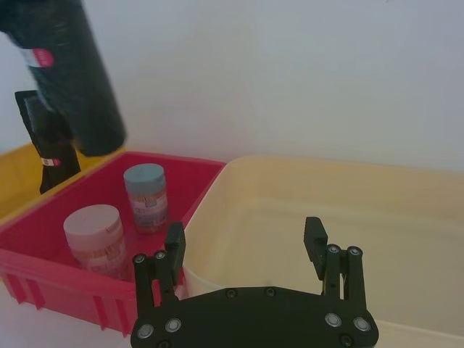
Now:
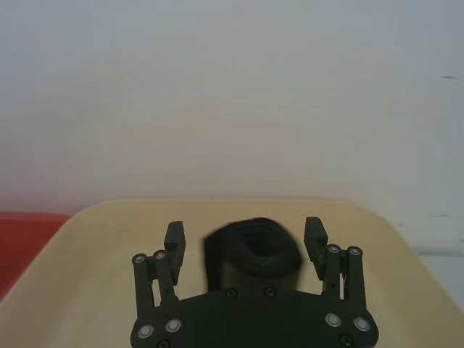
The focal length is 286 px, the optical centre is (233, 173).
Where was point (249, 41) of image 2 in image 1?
[396, 24]
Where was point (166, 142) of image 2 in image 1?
[307, 111]
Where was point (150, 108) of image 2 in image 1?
[299, 82]
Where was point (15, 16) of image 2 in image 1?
[213, 13]
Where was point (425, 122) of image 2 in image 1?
out of view
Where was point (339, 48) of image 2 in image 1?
out of view
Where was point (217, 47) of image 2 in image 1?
[366, 30]
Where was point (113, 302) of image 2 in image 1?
[256, 233]
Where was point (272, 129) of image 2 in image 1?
[405, 101]
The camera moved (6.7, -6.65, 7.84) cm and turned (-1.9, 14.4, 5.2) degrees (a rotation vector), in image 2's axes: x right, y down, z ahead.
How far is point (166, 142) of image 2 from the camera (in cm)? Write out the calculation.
In image 1: (307, 111)
Lens distortion: small
Corrected for the turn = (307, 111) rotated by (1.9, -14.4, -5.2) degrees = (228, 100)
Parallax in x = 228 - 166 = 62 px
Pixels from centre = 228 - 233 = -5 px
Depth = (focal length * move right - pixels from centre * move ahead) / parallax = (286 * 6.7 - (-5) * 7.84) / 62 = (1916.2 - (-39.2)) / 62 = 1955.4 / 62 = 31.5 cm
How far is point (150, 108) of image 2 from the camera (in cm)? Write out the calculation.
In image 1: (299, 82)
Lens distortion: small
Corrected for the turn = (299, 82) rotated by (1.9, -14.4, -5.2) degrees = (218, 71)
Parallax in x = 218 - 150 = 68 px
Pixels from centre = 218 - 233 = -15 px
Depth = (focal length * move right - pixels from centre * move ahead) / parallax = (286 * 6.7 - (-15) * 7.84) / 68 = (1916.2 - (-117.6)) / 68 = 2033.8 / 68 = 29.9 cm
